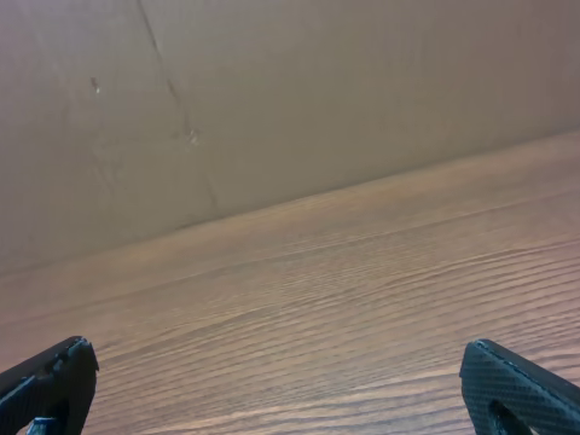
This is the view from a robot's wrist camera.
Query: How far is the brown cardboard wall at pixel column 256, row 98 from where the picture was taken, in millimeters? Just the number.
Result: 573
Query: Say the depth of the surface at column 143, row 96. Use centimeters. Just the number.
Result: 55.4
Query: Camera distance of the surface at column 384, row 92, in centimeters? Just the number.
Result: 58.7
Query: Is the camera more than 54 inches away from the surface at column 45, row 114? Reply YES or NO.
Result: NO
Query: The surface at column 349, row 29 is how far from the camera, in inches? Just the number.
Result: 21.4
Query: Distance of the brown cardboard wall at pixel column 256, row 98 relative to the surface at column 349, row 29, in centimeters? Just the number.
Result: 16.0
